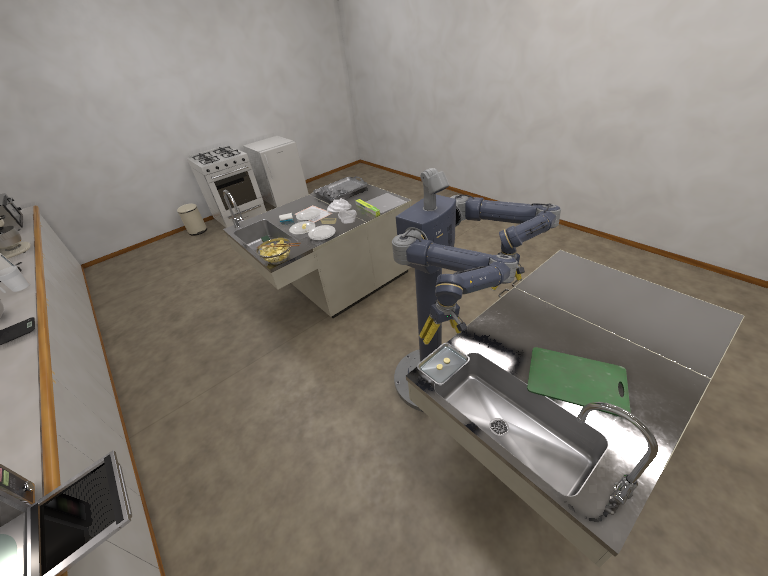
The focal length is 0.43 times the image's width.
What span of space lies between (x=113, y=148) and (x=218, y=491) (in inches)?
162.56

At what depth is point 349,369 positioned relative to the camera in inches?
105.68

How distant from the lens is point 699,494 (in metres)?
1.81

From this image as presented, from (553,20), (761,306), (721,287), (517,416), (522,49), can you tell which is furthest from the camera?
(522,49)

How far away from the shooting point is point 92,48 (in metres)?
3.63

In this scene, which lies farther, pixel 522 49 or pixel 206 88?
pixel 206 88

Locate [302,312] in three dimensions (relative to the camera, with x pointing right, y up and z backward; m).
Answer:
(-0.772, -0.232, -3.271)

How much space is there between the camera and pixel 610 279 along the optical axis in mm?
1991

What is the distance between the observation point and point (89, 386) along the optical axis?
2.29m

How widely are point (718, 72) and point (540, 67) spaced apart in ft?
4.58

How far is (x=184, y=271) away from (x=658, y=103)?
4.97 meters

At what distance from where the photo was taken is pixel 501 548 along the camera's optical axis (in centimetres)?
171.5

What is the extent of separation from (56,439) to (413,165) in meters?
5.06

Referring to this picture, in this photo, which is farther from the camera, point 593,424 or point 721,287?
point 721,287

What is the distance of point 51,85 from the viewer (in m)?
3.55

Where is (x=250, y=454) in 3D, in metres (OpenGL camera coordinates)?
(-0.861, -1.074, -2.228)

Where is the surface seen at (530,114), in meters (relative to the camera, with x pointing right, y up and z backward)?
(1.570, 1.859, -3.703)

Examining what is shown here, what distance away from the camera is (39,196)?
3.83 metres

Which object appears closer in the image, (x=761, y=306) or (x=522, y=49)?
(x=761, y=306)

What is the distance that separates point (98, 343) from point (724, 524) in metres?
4.47

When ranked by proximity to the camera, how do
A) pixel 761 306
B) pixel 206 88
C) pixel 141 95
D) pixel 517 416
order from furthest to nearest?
pixel 206 88, pixel 141 95, pixel 761 306, pixel 517 416

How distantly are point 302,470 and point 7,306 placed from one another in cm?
224.7

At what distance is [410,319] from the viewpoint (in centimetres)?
304.8
